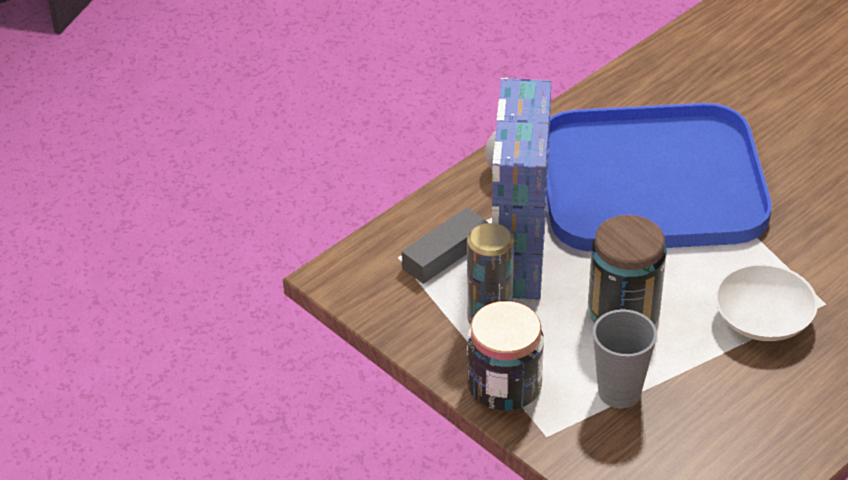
Which of point (129,247) and the tray located at (657,173) is at the greater distance from the camera?
=> Point (129,247)
Depth of the can located at (489,267) from the viewer?
=> 2.10 m
does the camera sit more than 1.2 m from the box located at (523,176)
Reply YES or NO.
=> YES
Camera-to-jar located at (505,356) range?
=> 2.03 m
